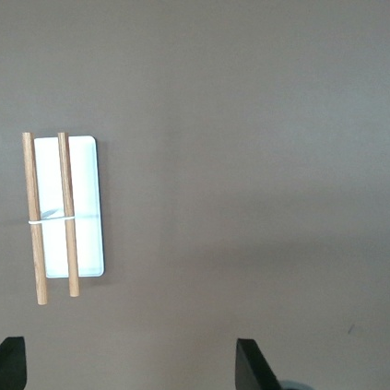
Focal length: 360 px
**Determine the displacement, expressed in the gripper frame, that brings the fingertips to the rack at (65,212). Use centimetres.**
I can touch the rack at (65,212) with my fingertips by moving 11.8 centimetres left, 4.9 centimetres up and 36.3 centimetres forward.

